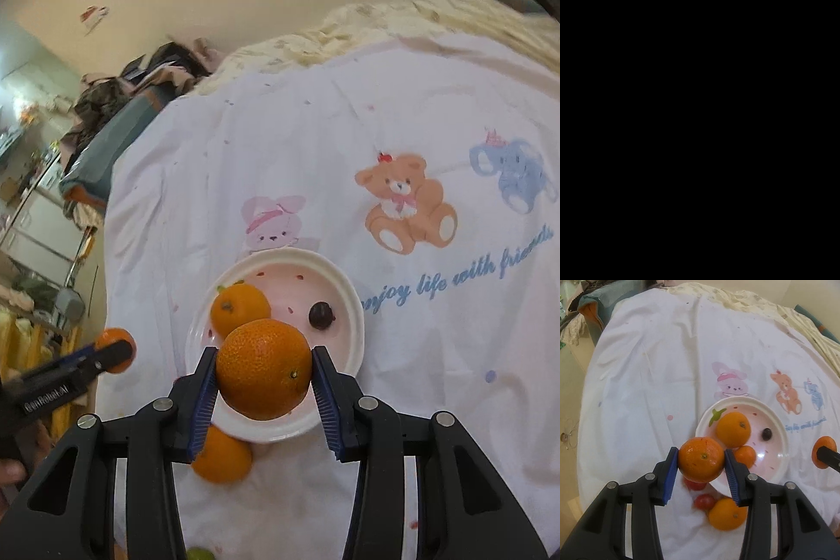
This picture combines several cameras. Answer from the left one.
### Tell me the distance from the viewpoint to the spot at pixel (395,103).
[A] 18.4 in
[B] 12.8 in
B

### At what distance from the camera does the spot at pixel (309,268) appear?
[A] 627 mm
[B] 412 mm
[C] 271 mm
C

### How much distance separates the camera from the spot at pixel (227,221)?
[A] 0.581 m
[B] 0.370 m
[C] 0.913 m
B

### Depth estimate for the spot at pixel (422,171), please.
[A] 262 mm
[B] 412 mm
A

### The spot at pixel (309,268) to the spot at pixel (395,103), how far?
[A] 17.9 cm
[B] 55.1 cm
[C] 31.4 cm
C

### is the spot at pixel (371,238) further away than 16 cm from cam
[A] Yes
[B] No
A

